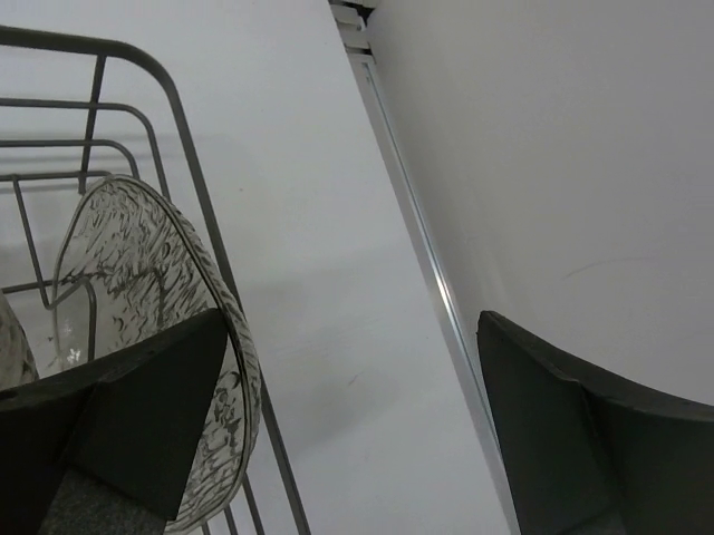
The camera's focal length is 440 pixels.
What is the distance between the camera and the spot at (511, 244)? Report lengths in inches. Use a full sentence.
Looking through the camera, the spot at (511, 244) is about 17.0in away.
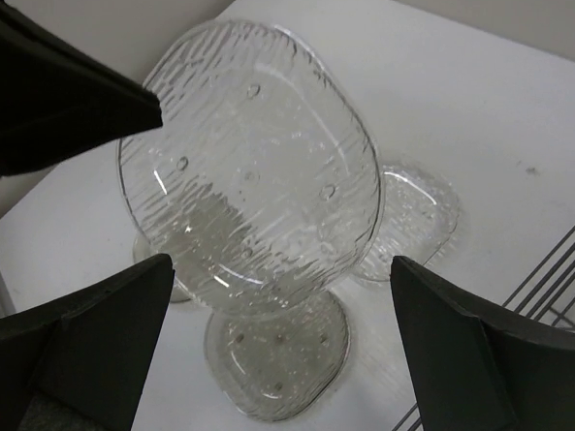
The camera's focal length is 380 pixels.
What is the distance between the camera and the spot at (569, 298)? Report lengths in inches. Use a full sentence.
Looking through the camera, the spot at (569, 298) is about 12.7in away.
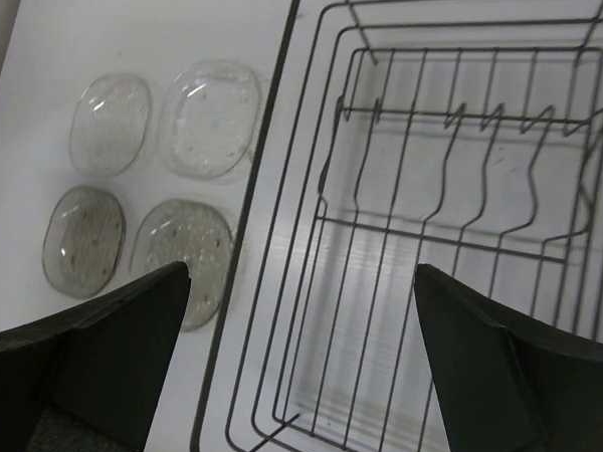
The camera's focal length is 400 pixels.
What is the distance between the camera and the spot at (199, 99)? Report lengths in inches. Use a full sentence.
Looking through the camera, the spot at (199, 99) is about 19.2in away.
